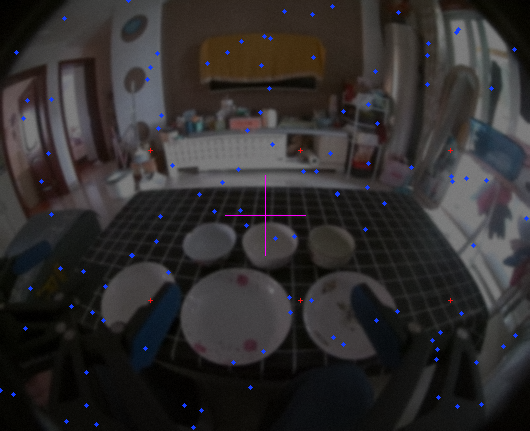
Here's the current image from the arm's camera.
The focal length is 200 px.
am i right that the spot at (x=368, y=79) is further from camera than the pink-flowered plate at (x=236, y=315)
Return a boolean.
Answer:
True
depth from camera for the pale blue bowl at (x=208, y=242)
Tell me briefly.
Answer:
Its depth is about 458 millimetres.
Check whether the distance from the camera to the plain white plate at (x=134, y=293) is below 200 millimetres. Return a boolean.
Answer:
False
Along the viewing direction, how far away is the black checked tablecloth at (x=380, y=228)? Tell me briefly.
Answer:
It's about 534 millimetres away.
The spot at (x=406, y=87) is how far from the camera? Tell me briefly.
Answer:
Roughly 1217 millimetres from the viewpoint.
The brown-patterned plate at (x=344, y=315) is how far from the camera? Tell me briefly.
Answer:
Close to 327 millimetres.
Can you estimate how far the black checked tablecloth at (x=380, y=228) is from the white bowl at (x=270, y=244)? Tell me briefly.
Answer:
Straight line: 344 millimetres.
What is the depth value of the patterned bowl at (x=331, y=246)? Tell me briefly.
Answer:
Around 413 millimetres.
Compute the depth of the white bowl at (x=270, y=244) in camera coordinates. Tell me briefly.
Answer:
The camera is 454 millimetres from the white bowl at (x=270, y=244).
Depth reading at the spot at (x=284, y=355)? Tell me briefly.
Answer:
It's 279 millimetres away.
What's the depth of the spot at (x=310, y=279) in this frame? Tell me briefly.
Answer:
409 millimetres, roughly.
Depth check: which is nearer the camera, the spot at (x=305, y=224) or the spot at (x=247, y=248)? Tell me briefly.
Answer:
The nearer one is the spot at (x=247, y=248).
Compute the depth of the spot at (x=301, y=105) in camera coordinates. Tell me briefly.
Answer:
1771 millimetres or so.
